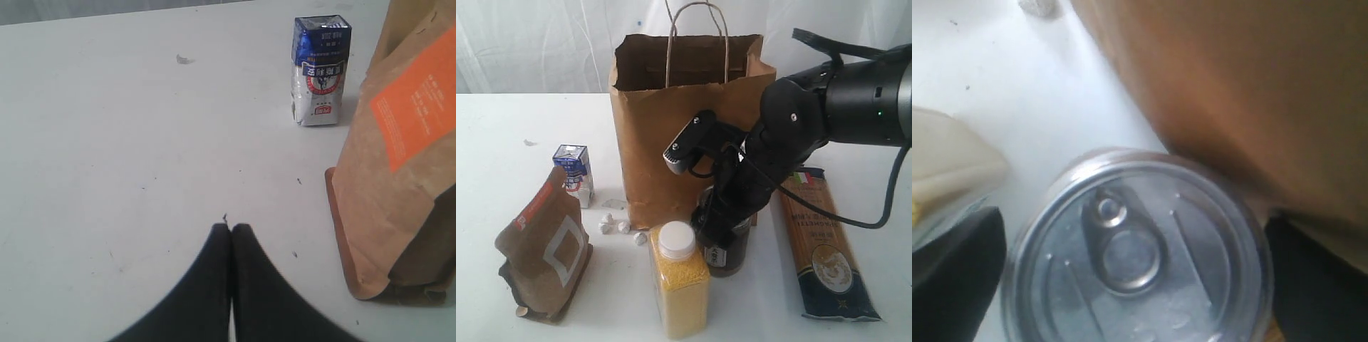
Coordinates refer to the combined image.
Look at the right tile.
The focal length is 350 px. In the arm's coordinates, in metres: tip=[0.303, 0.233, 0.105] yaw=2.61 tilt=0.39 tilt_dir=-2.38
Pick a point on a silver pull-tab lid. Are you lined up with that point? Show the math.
Silver pull-tab lid: pixel (1140, 249)
Spot straight below the gripper: (1137, 248)
Error right in the image ≈ -0.003 m
Error up in the image ≈ 0.007 m
Image right, in the arm's axes = (cos(yaw), sin(yaw)) = (cos(2.61), sin(2.61)) = (-0.862, 0.507)
Image up, in the arm's axes = (-sin(yaw), cos(yaw)) = (-0.507, -0.862)
Move = error right * image right + error up * image up = -0.003 * (-0.862, 0.507) + 0.007 * (-0.507, -0.862) = (-0.001, -0.008) m
Target = tip + move = (0.303, 0.233) + (-0.001, -0.008) = (0.302, 0.225) m
Distance to move = sqrt((-0.001)^2 + (-0.008)^2) = 0.008 m
Lined up (within 0.02 m)? 0.008 < 0.02, so yes
